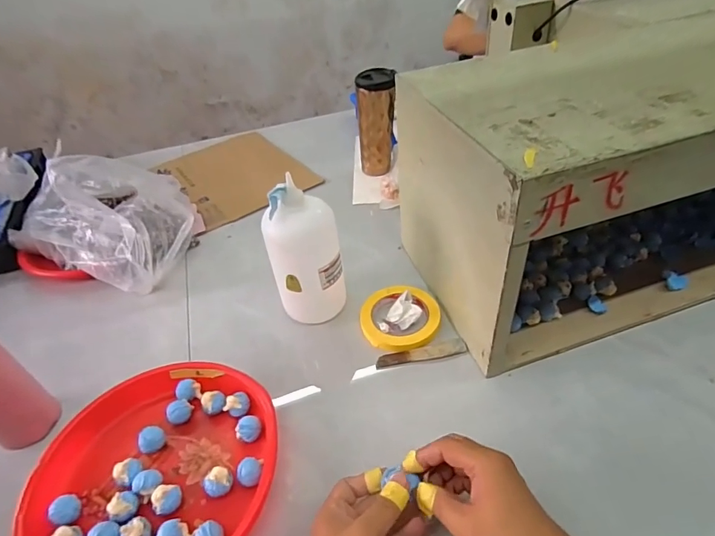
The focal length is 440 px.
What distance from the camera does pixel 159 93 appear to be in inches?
74.89

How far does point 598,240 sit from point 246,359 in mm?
536

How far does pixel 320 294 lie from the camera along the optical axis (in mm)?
586

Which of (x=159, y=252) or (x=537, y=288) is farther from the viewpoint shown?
(x=159, y=252)

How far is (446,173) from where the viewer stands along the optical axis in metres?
0.497

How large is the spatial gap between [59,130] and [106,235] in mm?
1582

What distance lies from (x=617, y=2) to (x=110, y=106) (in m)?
1.882

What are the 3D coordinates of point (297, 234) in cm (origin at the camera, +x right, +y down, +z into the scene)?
(-7.3, -4.2, 54.4)

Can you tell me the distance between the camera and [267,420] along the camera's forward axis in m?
0.494

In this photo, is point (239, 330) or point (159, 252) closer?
point (239, 330)

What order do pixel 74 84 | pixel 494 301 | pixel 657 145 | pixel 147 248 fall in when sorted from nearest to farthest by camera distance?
pixel 657 145, pixel 494 301, pixel 147 248, pixel 74 84

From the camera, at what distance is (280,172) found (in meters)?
0.926

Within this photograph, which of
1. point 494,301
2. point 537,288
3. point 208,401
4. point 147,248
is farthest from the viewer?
point 147,248

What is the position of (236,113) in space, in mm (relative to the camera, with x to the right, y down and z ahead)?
(-575, -731, 2104)

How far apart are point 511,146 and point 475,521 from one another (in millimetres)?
315

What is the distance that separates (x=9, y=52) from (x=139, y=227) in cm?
157.3

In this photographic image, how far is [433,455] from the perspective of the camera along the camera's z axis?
386 mm

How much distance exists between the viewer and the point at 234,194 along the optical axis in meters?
0.891

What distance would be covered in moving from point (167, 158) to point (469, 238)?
0.811 m

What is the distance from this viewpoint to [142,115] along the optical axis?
190.3 centimetres

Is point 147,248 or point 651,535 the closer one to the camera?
point 651,535

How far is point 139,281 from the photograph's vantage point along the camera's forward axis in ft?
2.273

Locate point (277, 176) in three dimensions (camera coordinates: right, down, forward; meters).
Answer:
(-0.164, -0.190, 0.916)
